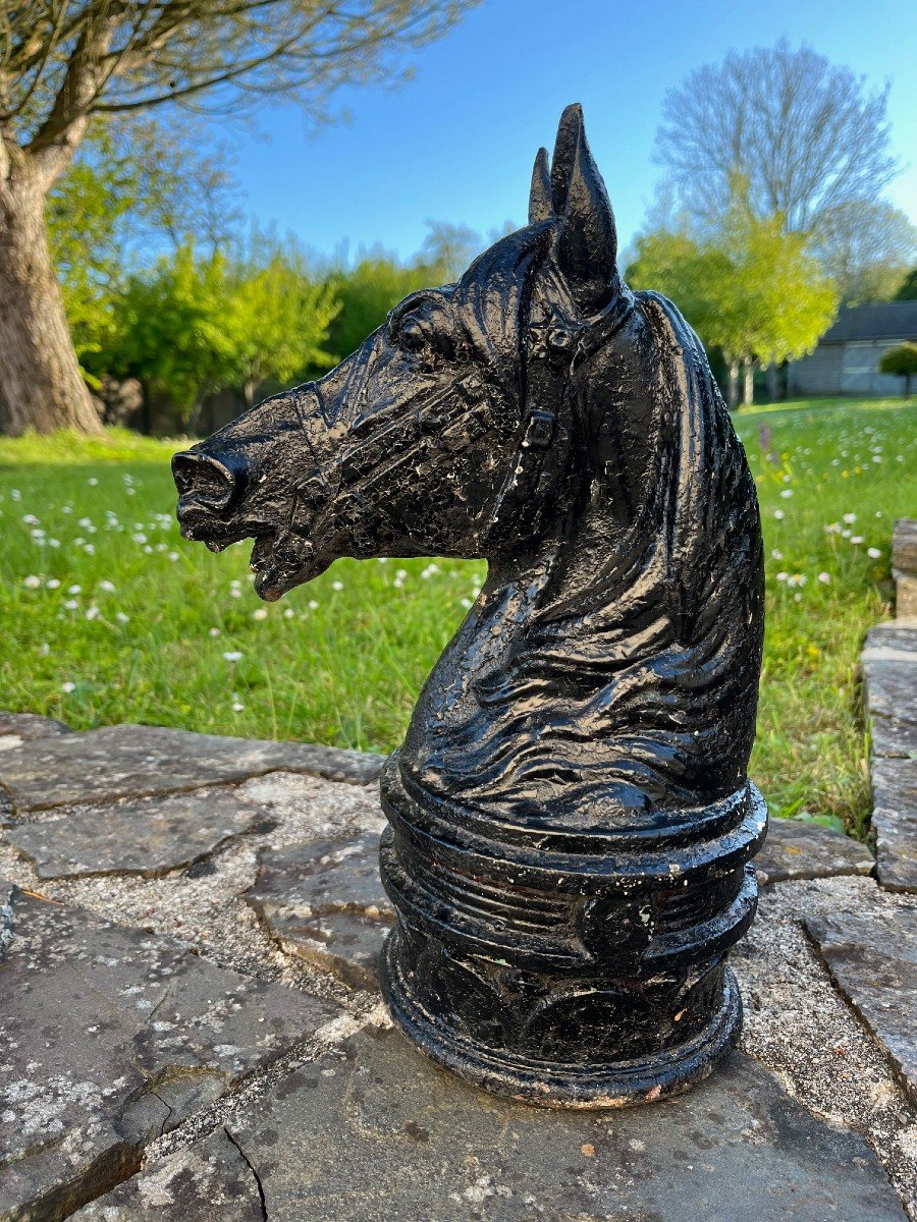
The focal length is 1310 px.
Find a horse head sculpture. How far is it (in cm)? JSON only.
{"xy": [548, 656], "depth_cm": 44.5}
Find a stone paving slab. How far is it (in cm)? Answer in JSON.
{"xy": [136, 833], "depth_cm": 68.5}
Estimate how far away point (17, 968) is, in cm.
54.9
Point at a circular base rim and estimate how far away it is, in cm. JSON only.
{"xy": [558, 1073], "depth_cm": 45.8}
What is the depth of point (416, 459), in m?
0.432
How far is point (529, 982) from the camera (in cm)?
44.7
